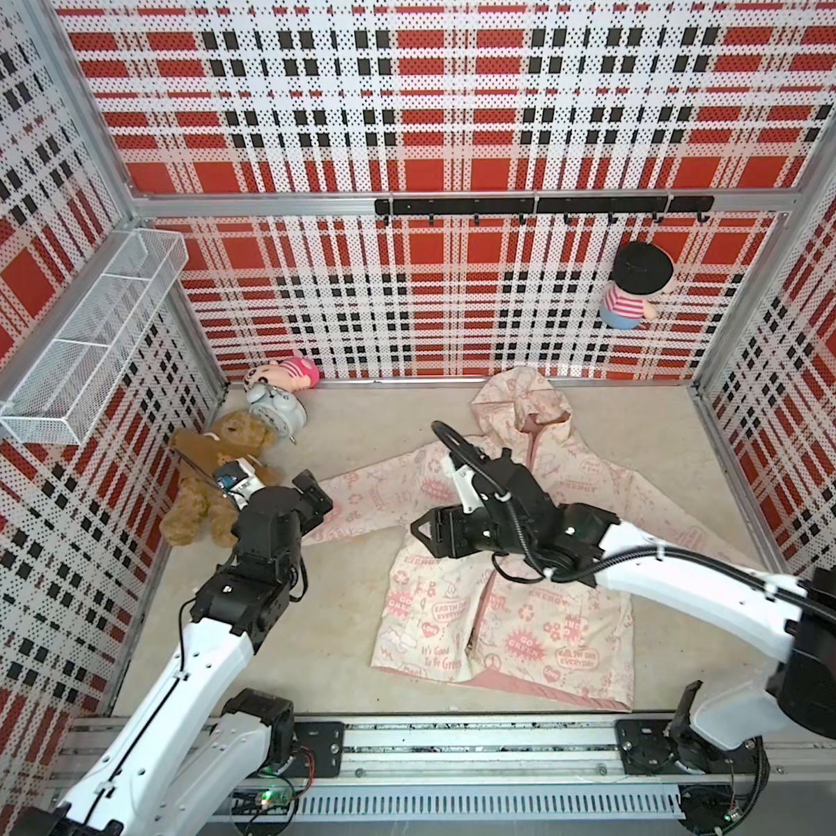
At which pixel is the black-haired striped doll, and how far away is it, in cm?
(640, 269), 94.2 cm
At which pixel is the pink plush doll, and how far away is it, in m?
(292, 374), 1.177 m
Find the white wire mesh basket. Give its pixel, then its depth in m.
(53, 403), 0.693 m
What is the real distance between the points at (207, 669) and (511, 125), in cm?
87.1
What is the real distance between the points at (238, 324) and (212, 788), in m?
0.90
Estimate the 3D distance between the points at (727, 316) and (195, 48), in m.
1.11
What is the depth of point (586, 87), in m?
0.79
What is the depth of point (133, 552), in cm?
93.9
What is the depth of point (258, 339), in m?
1.19
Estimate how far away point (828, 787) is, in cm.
75.6
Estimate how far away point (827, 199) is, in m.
0.88
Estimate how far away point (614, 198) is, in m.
0.91
